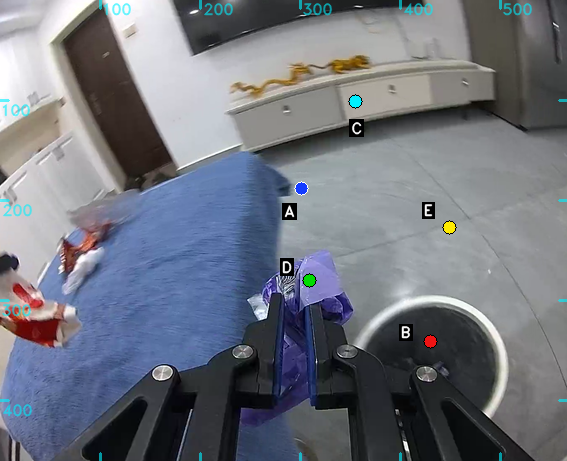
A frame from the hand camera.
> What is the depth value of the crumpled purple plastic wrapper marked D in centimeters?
Approximately 10.0 cm.
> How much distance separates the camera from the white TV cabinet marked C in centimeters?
Approximately 129.6 cm.
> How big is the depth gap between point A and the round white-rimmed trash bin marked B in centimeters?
Approximately 83.5 cm.
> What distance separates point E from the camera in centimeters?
Approximately 75.7 cm.
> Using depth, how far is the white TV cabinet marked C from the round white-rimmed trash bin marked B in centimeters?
Approximately 131.2 cm.
